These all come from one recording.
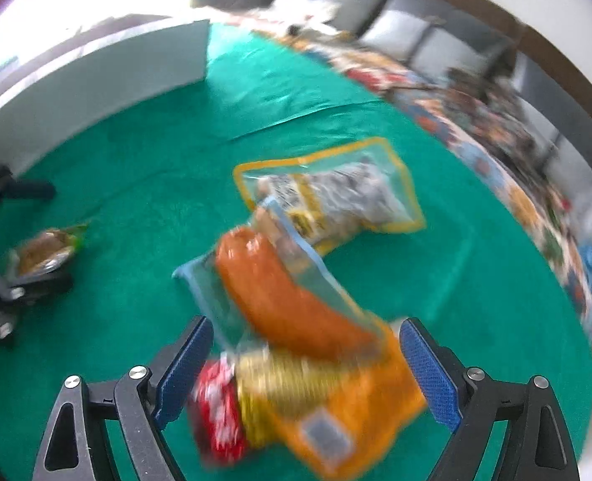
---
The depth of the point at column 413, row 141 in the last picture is 32 cm.
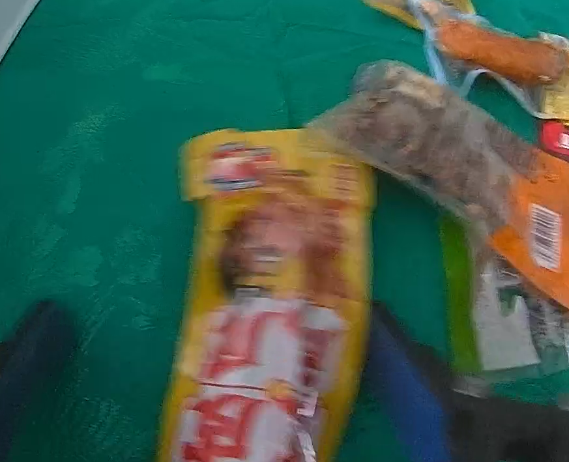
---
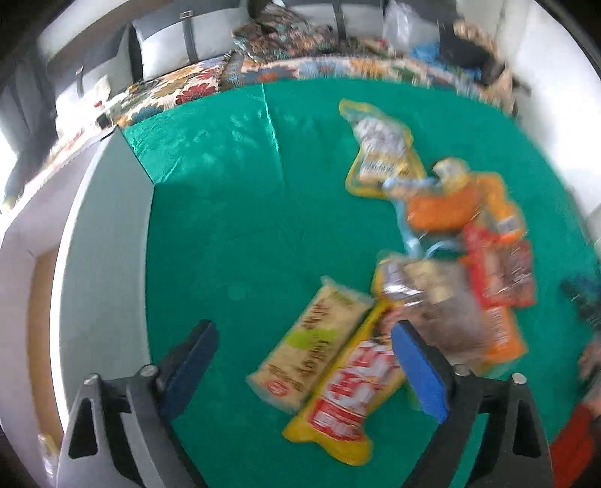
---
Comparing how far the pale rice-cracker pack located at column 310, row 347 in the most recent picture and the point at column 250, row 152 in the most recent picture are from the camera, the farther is the point at column 250, row 152 in the most recent picture.
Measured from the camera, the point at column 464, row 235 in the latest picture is 18 cm away.
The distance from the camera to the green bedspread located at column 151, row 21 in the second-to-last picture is 20 cm.
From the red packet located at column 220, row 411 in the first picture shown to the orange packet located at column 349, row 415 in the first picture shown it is 7 cm.
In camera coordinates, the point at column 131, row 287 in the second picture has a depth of 12 cm.
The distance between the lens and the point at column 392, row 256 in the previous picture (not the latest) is 14 cm.
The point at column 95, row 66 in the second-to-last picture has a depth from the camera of 17 cm.
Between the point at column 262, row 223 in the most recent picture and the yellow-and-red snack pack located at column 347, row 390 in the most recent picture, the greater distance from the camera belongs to the point at column 262, row 223 in the most recent picture.
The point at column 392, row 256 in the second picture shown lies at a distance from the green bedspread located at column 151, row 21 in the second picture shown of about 18 cm.
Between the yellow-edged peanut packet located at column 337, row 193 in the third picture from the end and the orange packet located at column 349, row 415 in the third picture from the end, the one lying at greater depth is the yellow-edged peanut packet.
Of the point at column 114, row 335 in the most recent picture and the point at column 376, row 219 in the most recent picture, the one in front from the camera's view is the point at column 114, row 335 in the most recent picture.
